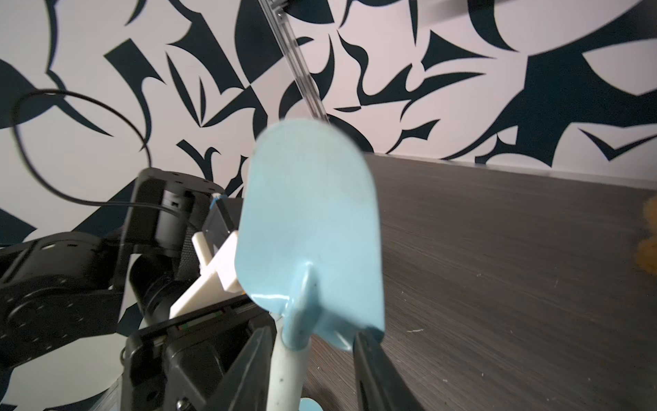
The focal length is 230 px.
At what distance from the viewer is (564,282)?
1.034 ft

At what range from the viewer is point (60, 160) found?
373 mm

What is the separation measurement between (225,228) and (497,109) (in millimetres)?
501

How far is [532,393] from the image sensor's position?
0.263 m

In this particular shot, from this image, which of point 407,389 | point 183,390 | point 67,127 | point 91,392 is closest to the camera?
point 407,389

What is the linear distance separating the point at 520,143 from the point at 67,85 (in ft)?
2.594

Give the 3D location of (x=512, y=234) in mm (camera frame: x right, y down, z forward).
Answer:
(288, 43, 379)

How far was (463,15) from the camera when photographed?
14.73 inches

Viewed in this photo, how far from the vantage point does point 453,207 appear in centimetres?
45.4

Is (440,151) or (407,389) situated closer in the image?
(407,389)

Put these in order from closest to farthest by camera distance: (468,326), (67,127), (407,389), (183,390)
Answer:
(407,389), (183,390), (468,326), (67,127)

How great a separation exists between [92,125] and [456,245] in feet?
2.192

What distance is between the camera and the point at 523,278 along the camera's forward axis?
334 millimetres

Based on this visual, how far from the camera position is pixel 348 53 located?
0.535 metres

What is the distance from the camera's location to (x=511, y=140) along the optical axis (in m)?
0.448

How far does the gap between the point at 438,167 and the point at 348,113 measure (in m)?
0.281

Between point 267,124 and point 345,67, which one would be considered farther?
point 267,124

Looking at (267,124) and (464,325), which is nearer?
(464,325)

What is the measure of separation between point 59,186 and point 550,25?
79.7 cm

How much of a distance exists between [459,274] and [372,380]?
0.359 m

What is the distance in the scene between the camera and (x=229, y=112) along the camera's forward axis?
0.558m

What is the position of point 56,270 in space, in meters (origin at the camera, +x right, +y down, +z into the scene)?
(-0.198, 0.044, 0.157)

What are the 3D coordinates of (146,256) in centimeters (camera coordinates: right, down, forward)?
(-16.2, 4.2, 19.6)
